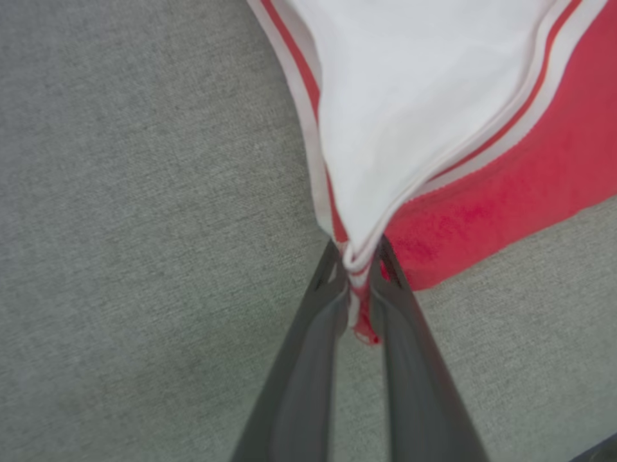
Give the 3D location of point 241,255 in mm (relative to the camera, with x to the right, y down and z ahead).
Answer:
(-25, 9, 123)

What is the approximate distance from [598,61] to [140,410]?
23.6cm

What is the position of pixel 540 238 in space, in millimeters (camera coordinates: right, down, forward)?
(99, 3, 122)

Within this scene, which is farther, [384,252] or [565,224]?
[565,224]

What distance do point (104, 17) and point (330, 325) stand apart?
0.457 ft

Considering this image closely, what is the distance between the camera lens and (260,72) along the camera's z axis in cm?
11.9

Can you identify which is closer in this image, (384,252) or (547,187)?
(384,252)

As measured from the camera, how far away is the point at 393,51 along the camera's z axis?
0.114 meters

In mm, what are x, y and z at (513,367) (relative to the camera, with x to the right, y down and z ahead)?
(90, 61, 129)

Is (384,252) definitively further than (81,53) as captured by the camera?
No

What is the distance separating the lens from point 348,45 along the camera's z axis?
11.3cm

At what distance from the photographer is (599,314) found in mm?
127

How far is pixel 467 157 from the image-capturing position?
0.115 metres

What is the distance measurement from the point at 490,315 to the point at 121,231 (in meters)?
0.150

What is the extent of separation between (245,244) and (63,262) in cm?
6.7

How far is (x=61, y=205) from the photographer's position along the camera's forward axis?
0.407 feet

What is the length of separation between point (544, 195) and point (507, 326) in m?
0.058

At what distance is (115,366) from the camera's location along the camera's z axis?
12.8 cm

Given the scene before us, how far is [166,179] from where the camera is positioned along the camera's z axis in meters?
0.122

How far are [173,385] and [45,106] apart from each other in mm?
115

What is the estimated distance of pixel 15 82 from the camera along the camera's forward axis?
12.3 cm
